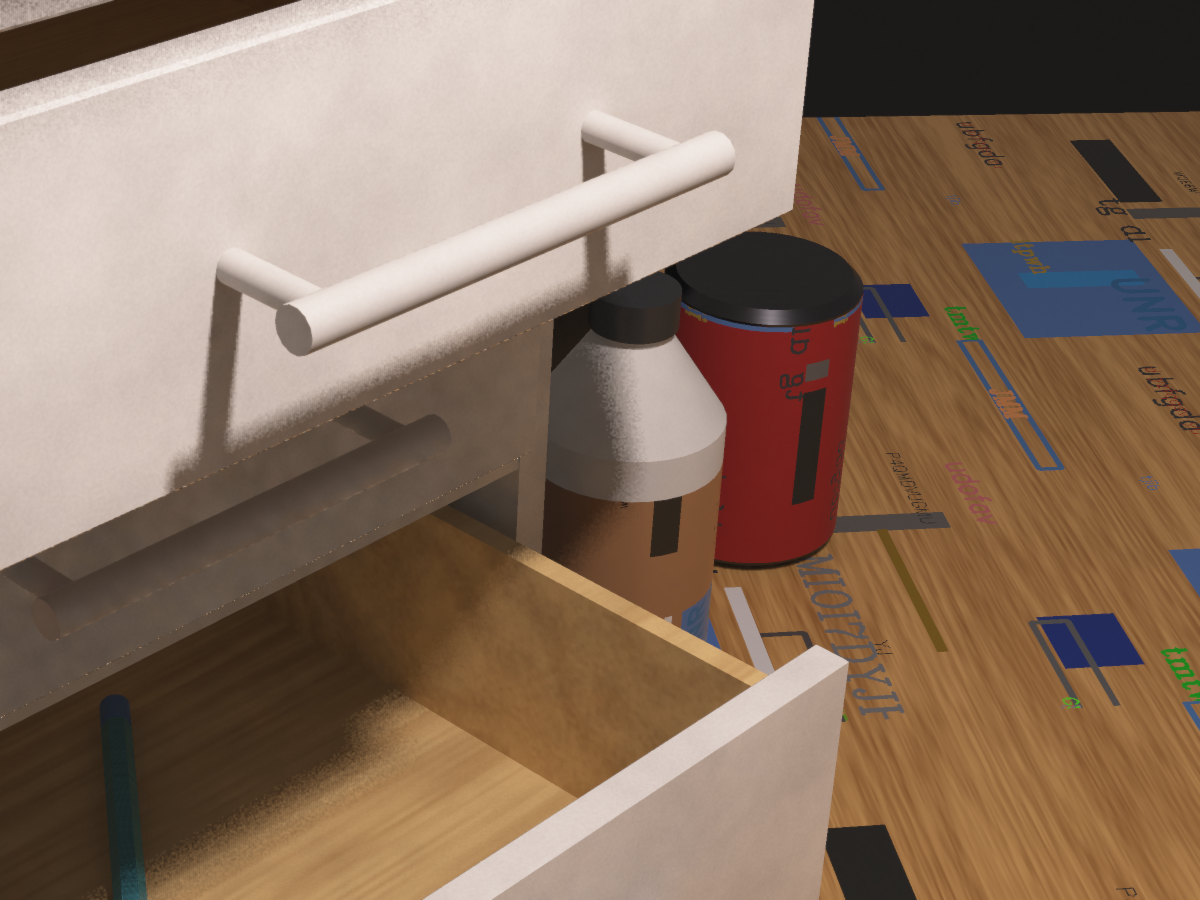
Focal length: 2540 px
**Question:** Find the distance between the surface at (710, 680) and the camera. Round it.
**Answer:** 0.75 meters

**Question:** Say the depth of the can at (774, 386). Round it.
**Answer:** 0.92 meters

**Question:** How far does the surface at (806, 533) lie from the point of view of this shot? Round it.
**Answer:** 0.96 meters

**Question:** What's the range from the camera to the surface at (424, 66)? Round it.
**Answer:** 0.55 meters

